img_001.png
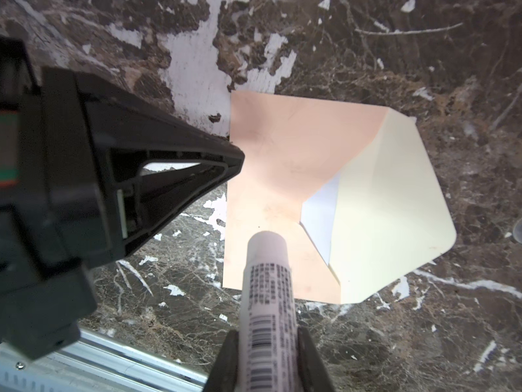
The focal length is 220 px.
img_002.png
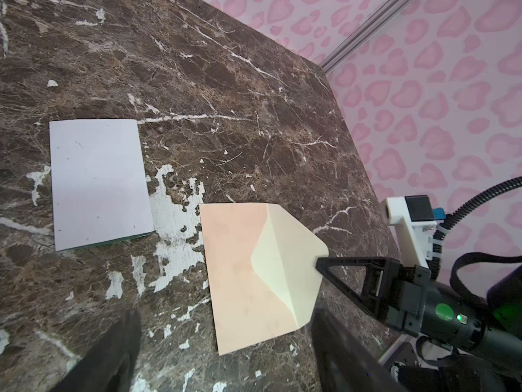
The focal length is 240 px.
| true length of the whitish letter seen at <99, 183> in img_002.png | 12.6 cm. |
